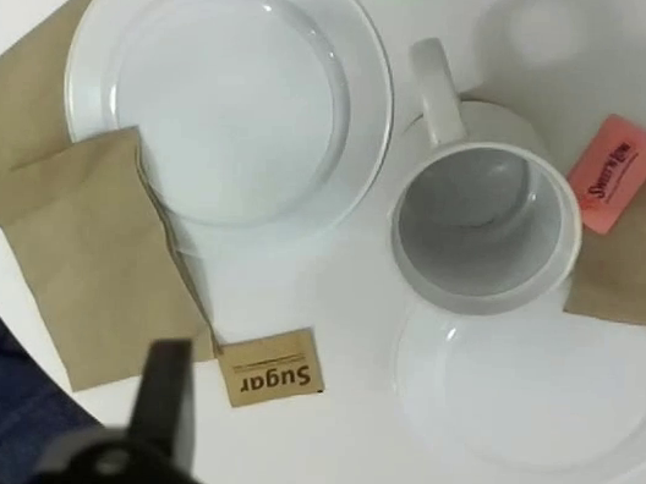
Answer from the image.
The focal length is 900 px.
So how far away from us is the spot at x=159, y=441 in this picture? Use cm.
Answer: It's roughly 12.1 centimeters from the lens.
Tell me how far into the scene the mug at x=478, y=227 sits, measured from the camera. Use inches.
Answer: It's roughly 20.2 inches from the lens.
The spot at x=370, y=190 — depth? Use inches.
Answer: It's roughly 20.8 inches from the lens.
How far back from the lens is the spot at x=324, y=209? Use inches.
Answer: 21.0 inches.
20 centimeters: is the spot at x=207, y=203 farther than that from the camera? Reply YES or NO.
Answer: YES
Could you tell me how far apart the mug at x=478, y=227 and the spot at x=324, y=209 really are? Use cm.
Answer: It's about 9.0 centimeters.
